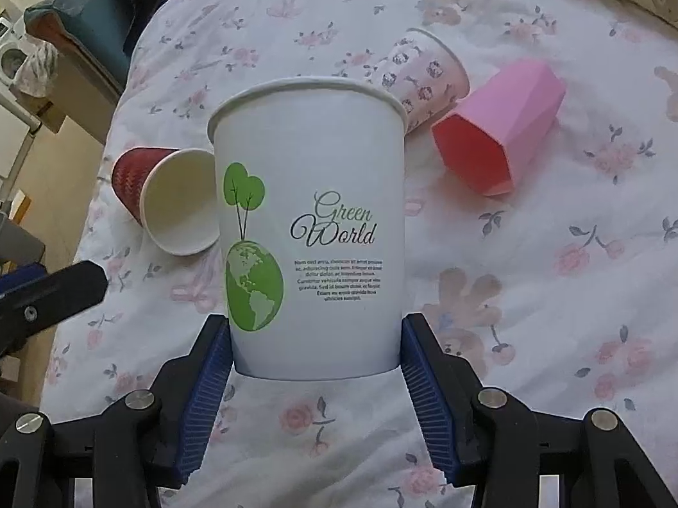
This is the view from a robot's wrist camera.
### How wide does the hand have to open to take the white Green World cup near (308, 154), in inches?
Around 2.0 inches, I'd say.

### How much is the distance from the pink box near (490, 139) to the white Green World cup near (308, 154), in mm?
It comes to 150 millimeters.

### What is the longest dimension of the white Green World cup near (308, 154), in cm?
Looks like 8.0 centimeters.

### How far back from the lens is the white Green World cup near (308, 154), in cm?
10.2 centimeters, roughly.

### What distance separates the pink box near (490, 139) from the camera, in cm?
Maybe 20.8 centimeters.

